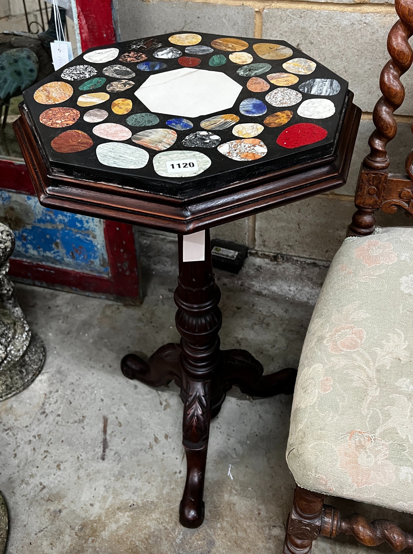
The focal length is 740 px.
Q1. Of the wooden table base and the octagonal specimen marble table top, which is a longer way from the camera?
A1. The wooden table base.

Q2. I need to know if the scrolled leg foot seen at [195, 449] is closer than 680 millimetres to the camera.
A2. No.

Q3. Is the distance from the camera to point [225, 72] smaller than the distance from the camera to point [71, 332]?
A3. Yes.

Q4. depth check: the small black object on floor beyond point [142, 153]?
A4. Yes.

Q5. Need depth of point [257, 121] from the camera. [mm] Roughly is fine.
A5. 1003 millimetres.

Q6. how far is it the octagonal specimen marble table top seen at [185, 110] to the wooden table base seen at [201, 372]
[mm] Roughly is fine.
A6. 476 millimetres.

